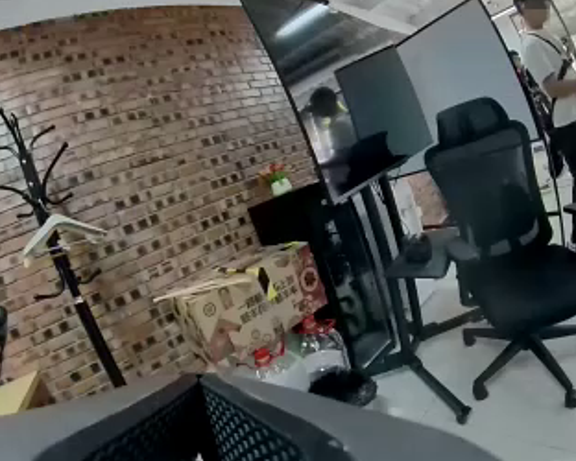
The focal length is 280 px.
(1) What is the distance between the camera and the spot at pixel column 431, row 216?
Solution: It's about 333.4 centimetres away.
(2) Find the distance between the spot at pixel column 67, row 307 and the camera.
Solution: It's roughly 91.0 centimetres from the lens.
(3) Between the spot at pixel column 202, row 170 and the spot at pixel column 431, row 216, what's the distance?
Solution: Straight line: 289.0 centimetres.
